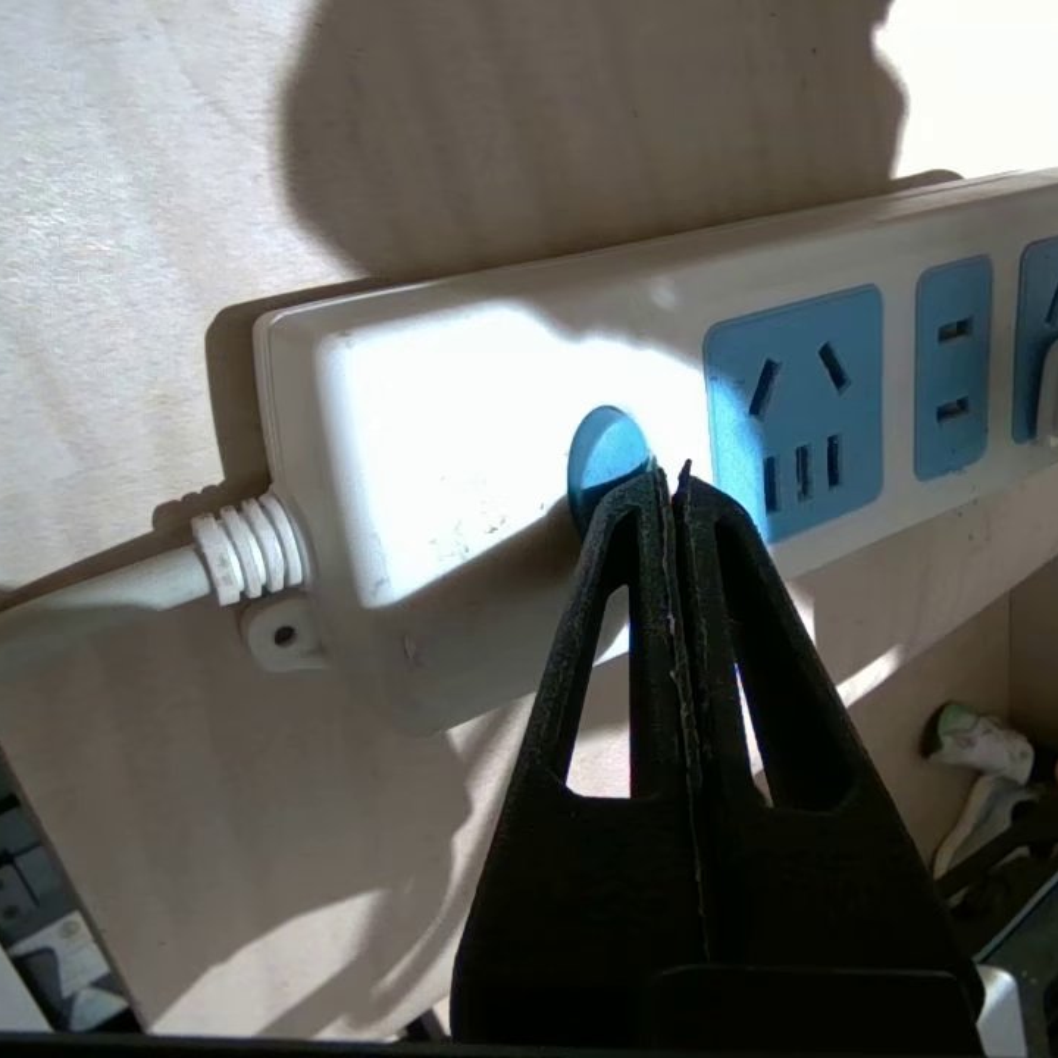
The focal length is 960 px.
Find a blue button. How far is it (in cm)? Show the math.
Pixel: (604, 447)
Edges: (566, 493), (636, 422)
Span in pixels = sqrt((636 - 566)^2 + (493 - 422)^2) = 100 px
Physical span ≈ 1.5 cm
Distance = focal length * physical span / span in pixels = 960 * 1.5 / 100 = 14.4 cm
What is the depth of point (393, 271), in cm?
14.5
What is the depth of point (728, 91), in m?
0.177
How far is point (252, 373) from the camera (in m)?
0.137
